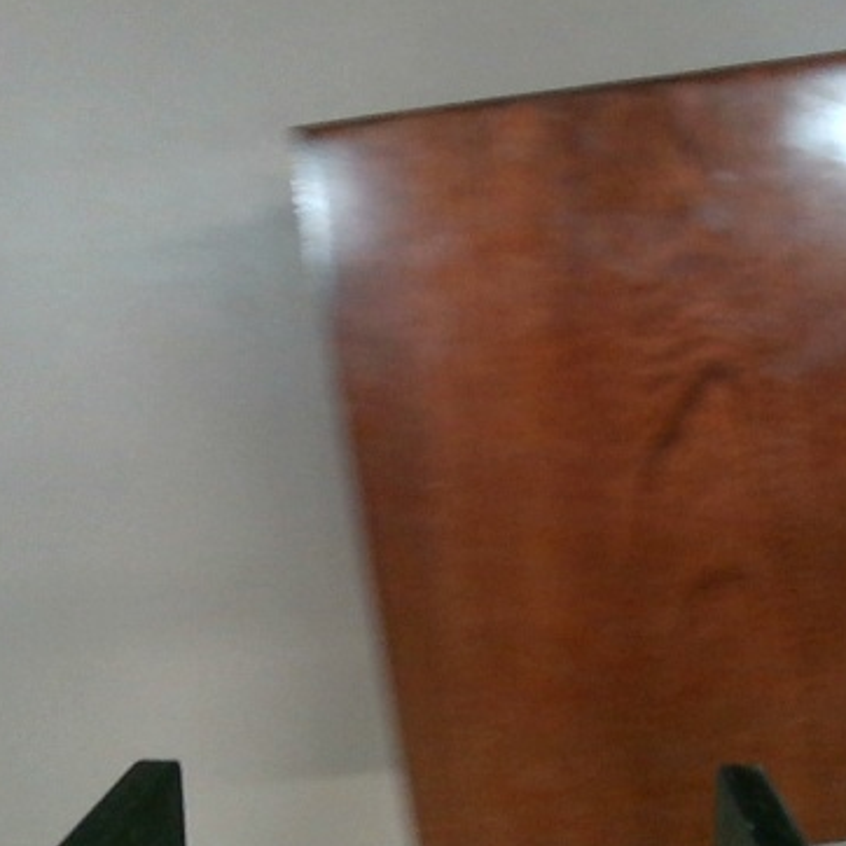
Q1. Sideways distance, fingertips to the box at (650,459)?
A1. 7.1 cm to the right

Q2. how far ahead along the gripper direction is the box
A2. About 22.2 cm

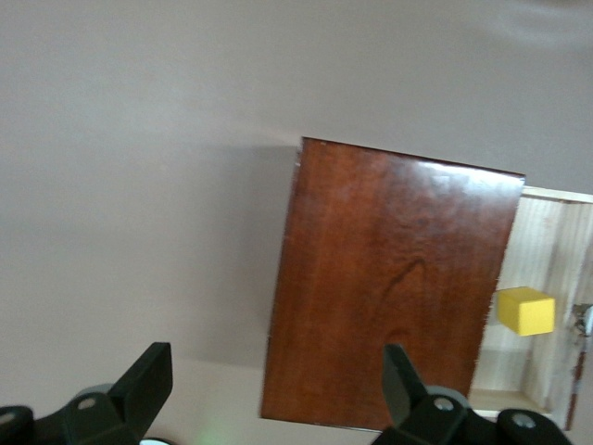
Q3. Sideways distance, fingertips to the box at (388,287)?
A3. 11.4 cm to the right

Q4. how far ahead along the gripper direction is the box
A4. About 25.3 cm

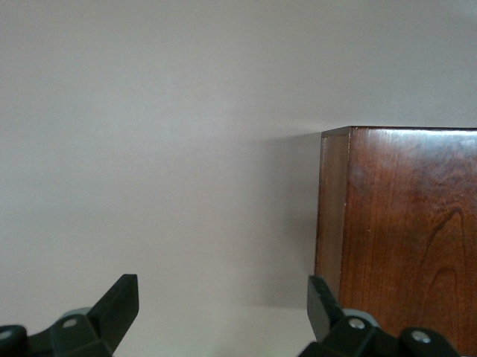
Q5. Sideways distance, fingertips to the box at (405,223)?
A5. 25.0 cm to the right

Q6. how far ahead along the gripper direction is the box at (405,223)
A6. About 25.3 cm

